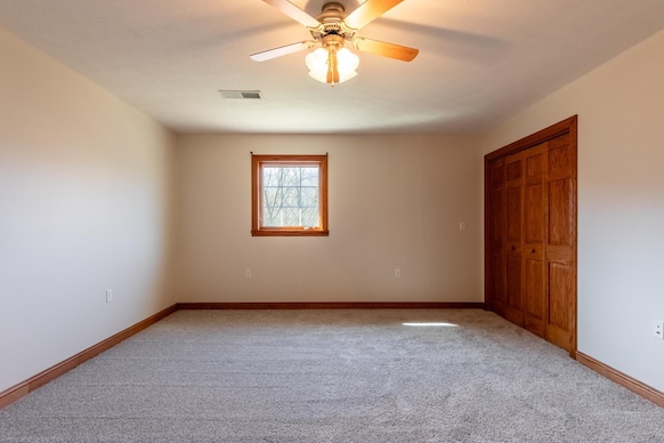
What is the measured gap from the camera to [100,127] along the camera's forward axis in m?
3.12

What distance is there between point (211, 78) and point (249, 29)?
33.6 inches

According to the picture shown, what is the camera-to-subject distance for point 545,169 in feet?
11.1

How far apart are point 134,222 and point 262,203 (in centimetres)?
159

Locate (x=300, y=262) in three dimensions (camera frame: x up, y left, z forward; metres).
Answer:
(-0.55, 0.42, 4.65)

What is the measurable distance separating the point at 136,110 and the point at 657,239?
15.0 feet

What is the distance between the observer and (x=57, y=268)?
2.58m

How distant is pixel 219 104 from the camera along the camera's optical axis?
3502mm

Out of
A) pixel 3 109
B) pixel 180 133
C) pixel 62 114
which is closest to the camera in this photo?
pixel 3 109

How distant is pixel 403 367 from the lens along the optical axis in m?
2.68

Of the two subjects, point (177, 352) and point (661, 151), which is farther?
point (177, 352)

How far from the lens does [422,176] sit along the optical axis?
4.68m

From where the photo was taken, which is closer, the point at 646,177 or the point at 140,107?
the point at 646,177

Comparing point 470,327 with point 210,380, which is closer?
point 210,380

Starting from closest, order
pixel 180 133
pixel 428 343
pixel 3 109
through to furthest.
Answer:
pixel 3 109 → pixel 428 343 → pixel 180 133

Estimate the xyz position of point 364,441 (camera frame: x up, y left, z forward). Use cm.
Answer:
(-112, -17, 173)

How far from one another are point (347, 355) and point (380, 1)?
2530 millimetres

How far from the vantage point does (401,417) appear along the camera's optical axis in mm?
1952

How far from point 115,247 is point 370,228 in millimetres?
2918

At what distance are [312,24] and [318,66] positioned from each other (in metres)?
0.29

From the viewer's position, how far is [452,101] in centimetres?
341

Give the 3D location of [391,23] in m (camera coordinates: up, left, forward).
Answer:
(1.20, -0.36, 2.13)

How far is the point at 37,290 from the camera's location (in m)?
2.38
